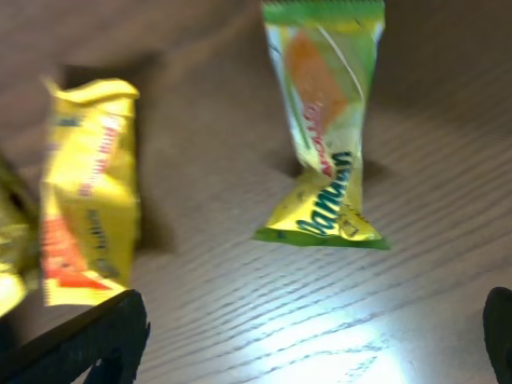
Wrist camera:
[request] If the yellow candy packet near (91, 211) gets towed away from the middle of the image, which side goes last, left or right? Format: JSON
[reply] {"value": "right"}
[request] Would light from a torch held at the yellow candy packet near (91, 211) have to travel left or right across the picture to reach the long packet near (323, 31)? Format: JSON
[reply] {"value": "right"}
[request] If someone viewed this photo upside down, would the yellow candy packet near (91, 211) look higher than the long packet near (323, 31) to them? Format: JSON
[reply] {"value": "yes"}
